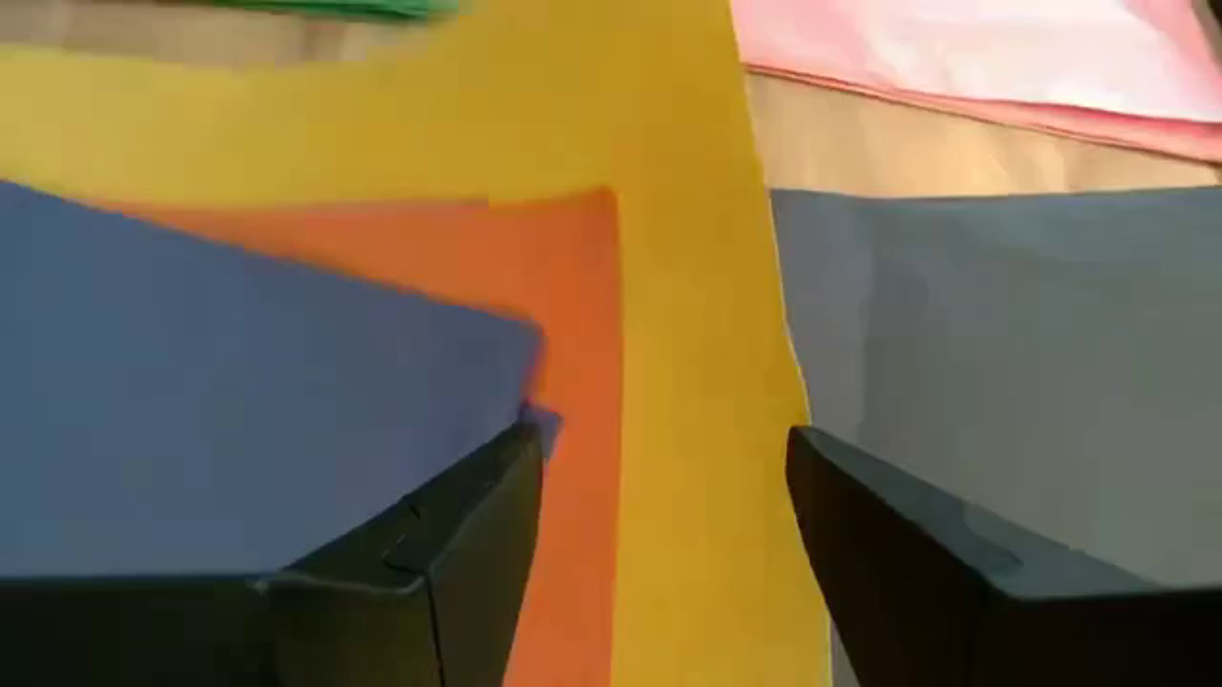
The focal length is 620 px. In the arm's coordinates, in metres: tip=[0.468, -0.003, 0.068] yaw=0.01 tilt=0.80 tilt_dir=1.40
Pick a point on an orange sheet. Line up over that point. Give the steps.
Orange sheet: pixel (510, 258)
Where the gripper would land: (606, 512)
Gap right in the image ≈ -0.030 m
Gap up in the image ≈ 0.076 m
Image right, in the arm's axes = (cos(yaw), sin(yaw)) = (cos(0.01), sin(0.01)) = (1.000, 0.010)
Image up, in the arm's axes = (-sin(yaw), cos(yaw)) = (-0.010, 1.000)
Move = gap right × image right + gap up × image up = -0.030 × (1.000, 0.010) + 0.076 × (-0.010, 1.000) = (-0.031, 0.076) m
Goal = tip + move = (0.468, -0.003) + (-0.031, 0.076) = (0.437, 0.073) m
Length of the move = √((-0.031)² + 0.076²) = 0.082 m
Lined up already (within 0.02 m)? 0.082 ≥ 0.02, so no
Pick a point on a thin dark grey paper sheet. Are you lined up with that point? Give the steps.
Thin dark grey paper sheet: pixel (243, 392)
Where the gripper would land: (606, 512)
Gap right in the image ≈ -0.098 m
Gap up in the image ≈ 0.028 m
Image right, in the arm's axes = (cos(yaw), sin(yaw)) = (cos(0.01), sin(0.01)) = (1.000, 0.010)
Image up, in the arm's axes = (-sin(yaw), cos(yaw)) = (-0.010, 1.000)
Move = gap right × image right + gap up × image up = -0.098 × (1.000, 0.010) + 0.028 × (-0.010, 1.000) = (-0.098, 0.027) m
Goal = tip + move = (0.468, -0.003) + (-0.098, 0.027) = (0.370, 0.024) m
Length of the move = √((-0.098)² + 0.027²) = 0.102 m
Lined up (within 0.02 m)? 0.102 ≥ 0.02, so no
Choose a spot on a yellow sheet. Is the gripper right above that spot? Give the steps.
Yellow sheet: pixel (562, 94)
Where the gripper would land: (606, 512)
Gap right in the image ≈ -0.018 m
Gap up in the image ≈ 0.142 m
Image right, in the arm's axes = (cos(yaw), sin(yaw)) = (cos(0.01), sin(0.01)) = (1.000, 0.010)
Image up, in the arm's axes = (-sin(yaw), cos(yaw)) = (-0.010, 1.000)
Move = gap right × image right + gap up × image up = -0.018 × (1.000, 0.010) + 0.142 × (-0.010, 1.000) = (-0.019, 0.142) m
Goal = tip + move = (0.468, -0.003) + (-0.019, 0.142) = (0.449, 0.139) m
Length of the move = √((-0.019)² + 0.142²) = 0.143 m
Lined up (within 0.02 m)? 0.143 ≥ 0.02, so no
